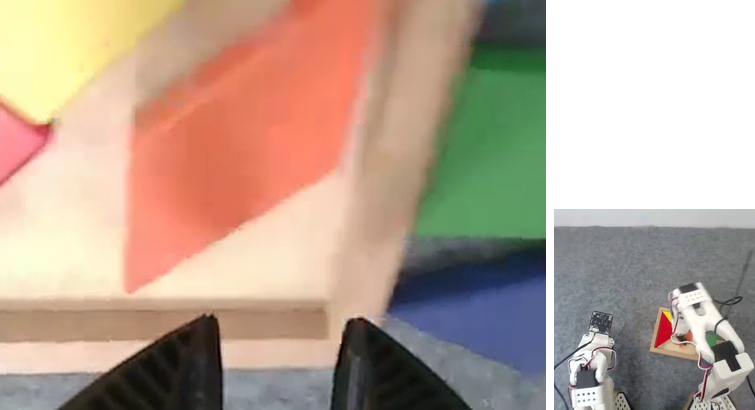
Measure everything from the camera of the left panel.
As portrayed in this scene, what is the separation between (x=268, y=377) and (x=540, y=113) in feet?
0.299

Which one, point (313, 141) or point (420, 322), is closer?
point (313, 141)

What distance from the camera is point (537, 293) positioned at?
0.503ft

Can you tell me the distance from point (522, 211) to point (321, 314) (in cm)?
4.9

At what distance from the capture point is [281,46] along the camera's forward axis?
0.108m

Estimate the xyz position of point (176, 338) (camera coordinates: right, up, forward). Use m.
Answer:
(-0.016, -0.021, 0.116)

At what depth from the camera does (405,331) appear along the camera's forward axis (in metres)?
0.170

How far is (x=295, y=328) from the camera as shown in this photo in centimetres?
15.6

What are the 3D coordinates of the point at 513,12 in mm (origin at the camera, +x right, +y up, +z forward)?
(38, 31, 117)

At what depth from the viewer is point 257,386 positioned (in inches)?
7.02

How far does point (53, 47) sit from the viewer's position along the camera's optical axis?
102mm

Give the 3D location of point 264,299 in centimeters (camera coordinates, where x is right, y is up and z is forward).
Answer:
(-0.2, -2.0, 15.6)

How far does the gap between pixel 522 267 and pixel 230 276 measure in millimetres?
62

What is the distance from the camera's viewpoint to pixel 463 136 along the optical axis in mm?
124

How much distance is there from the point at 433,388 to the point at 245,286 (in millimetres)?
56

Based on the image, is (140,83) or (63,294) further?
(63,294)

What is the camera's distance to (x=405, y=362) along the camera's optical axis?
11.2 cm

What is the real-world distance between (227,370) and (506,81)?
94mm

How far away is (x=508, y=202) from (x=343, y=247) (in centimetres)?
3.3

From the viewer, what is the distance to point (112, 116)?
121 mm

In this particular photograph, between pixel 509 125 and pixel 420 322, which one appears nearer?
pixel 509 125
